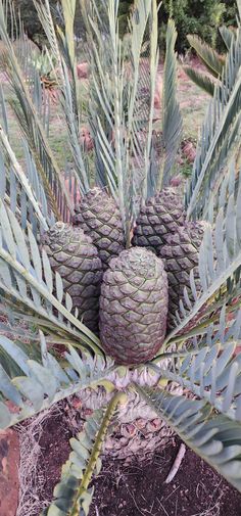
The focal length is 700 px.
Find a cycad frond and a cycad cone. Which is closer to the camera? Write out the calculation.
Cycad frond: at (170, 105), depth ≈ 260.2 cm
Cycad cone: at (134, 307), depth ≈ 194.2 cm
Compare the depths: 194.2 < 260.2
Closer to the camera: cycad cone
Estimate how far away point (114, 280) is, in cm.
194.3
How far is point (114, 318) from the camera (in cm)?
196.5
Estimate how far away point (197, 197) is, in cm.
248.8
